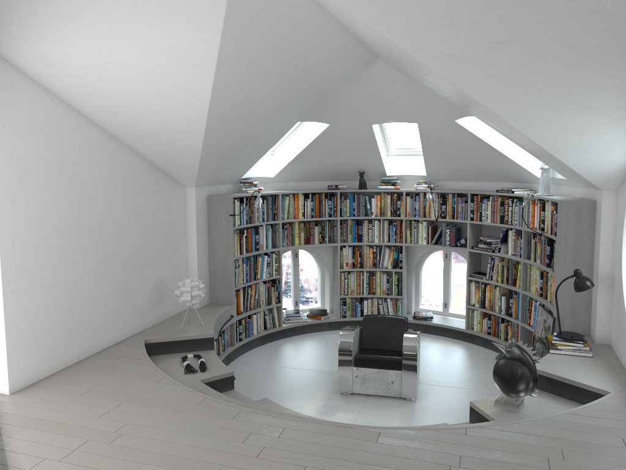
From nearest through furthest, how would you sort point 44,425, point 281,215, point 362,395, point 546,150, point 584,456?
point 584,456
point 44,425
point 546,150
point 362,395
point 281,215

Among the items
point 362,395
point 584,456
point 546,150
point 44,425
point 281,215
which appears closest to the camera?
point 584,456

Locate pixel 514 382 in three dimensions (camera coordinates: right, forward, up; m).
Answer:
(1.52, 4.10, -1.24)

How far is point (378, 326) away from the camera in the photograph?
6.11m

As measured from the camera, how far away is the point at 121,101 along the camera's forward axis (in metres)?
4.49

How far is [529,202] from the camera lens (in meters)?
6.35

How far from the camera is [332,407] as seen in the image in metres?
5.45

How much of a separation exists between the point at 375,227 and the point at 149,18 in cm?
512

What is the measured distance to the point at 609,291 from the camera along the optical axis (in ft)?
16.9

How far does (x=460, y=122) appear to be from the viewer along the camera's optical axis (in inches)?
247

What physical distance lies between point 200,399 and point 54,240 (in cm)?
184

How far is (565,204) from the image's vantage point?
5.43 metres

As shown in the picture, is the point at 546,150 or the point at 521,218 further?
the point at 521,218

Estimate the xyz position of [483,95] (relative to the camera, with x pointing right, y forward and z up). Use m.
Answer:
(1.18, 3.74, 0.85)

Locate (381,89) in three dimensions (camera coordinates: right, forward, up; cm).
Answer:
(79, 626, 149)

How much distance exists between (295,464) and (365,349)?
2896 millimetres

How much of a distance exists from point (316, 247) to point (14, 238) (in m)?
4.59

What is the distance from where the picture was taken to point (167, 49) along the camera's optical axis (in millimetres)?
3669

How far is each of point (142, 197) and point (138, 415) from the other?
2.53 m

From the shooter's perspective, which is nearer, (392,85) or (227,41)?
(227,41)

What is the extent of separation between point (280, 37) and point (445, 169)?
412 centimetres

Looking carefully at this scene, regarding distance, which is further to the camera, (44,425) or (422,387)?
(422,387)

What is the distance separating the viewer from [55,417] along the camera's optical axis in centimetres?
379
